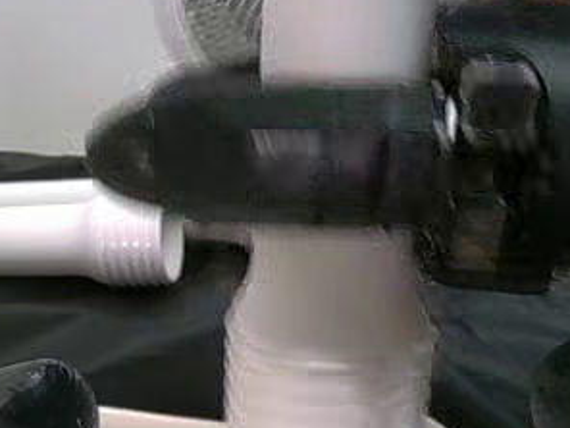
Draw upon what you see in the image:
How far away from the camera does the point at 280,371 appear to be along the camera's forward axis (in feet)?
0.664

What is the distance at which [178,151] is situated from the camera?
0.161 meters

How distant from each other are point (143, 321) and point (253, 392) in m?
0.158

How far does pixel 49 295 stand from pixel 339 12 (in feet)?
0.869

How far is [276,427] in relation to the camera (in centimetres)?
20.6

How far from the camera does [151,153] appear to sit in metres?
0.165

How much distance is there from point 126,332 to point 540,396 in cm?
27.0

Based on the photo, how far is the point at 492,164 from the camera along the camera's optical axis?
0.153m

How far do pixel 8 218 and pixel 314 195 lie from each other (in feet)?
0.918

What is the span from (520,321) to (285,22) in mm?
219

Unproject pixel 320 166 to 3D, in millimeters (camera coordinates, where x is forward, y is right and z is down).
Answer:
(154, 7, -9)

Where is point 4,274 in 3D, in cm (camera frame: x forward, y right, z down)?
(40.2, -14.8, 3.3)

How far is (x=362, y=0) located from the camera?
0.165 meters

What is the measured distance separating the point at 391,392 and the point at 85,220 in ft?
0.739

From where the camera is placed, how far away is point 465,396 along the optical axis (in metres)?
0.284

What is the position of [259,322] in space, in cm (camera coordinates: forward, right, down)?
(20.3, -0.7, 2.9)

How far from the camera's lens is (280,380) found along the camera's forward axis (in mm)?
203

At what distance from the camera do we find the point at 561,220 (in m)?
0.154
